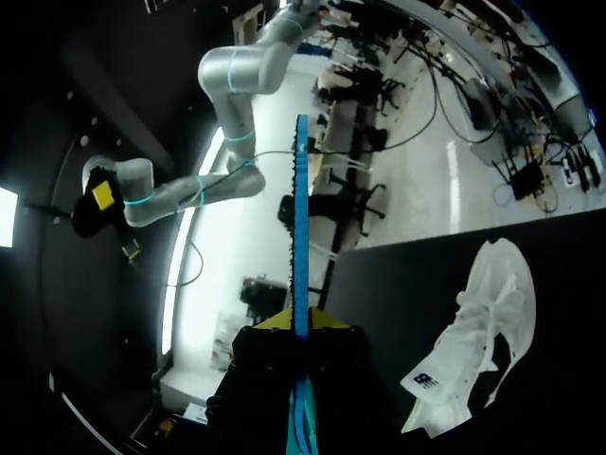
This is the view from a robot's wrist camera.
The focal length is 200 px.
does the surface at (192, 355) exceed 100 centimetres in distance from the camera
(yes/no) yes
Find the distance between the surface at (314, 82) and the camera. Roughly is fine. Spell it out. three hundred sixty-three centimetres
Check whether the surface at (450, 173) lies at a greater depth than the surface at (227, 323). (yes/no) no
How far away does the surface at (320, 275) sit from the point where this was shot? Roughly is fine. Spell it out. three hundred twenty-six centimetres
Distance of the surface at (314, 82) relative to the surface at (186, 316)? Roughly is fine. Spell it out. five hundred forty-four centimetres
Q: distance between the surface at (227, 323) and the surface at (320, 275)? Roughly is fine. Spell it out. one hundred seventy-five centimetres
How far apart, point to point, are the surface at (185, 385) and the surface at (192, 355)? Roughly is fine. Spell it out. sixty-four centimetres
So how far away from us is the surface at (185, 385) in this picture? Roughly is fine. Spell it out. two hundred twenty-four centimetres
